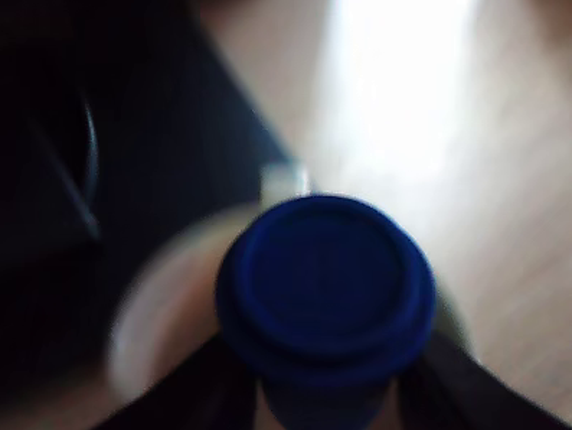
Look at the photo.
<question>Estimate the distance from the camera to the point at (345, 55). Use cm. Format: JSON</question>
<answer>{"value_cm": 31.8}</answer>
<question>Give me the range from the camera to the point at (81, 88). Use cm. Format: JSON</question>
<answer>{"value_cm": 28.7}</answer>
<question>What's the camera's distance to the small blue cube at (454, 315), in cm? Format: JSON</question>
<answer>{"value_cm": null}</answer>
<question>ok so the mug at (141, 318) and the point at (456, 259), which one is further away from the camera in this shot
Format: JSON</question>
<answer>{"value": "point at (456, 259)"}</answer>
